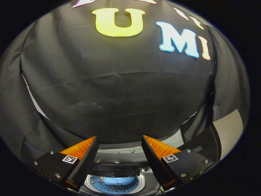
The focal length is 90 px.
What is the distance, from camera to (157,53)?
19.49 inches

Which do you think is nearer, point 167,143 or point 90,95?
point 90,95

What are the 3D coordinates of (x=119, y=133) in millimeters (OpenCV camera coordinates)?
(-100, 394, 788)

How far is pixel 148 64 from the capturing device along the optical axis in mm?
523

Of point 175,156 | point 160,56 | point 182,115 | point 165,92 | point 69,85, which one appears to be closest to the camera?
point 175,156

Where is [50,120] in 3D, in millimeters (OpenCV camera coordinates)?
(-584, 182, 433)

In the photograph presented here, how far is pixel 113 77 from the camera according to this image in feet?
1.680

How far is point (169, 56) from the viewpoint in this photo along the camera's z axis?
51.1 centimetres

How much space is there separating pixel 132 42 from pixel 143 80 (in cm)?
29.0

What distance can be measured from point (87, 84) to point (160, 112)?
0.634m

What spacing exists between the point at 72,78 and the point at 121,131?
0.652m

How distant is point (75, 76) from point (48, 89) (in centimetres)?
19.9

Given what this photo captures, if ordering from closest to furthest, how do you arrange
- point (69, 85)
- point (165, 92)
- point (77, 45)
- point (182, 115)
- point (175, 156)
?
1. point (175, 156)
2. point (77, 45)
3. point (69, 85)
4. point (165, 92)
5. point (182, 115)

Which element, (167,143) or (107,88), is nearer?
(107,88)

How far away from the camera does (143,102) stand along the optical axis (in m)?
0.654

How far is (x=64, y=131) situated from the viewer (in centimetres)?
53.4

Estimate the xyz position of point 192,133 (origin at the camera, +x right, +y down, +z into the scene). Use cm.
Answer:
(88.6, 54.1, 91.7)

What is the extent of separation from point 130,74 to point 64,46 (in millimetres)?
449

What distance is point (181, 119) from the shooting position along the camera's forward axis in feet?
3.103

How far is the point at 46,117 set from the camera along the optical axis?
407mm

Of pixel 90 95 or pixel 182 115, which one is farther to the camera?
pixel 182 115

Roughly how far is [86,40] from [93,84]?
30.8 cm

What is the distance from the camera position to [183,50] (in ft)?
1.590
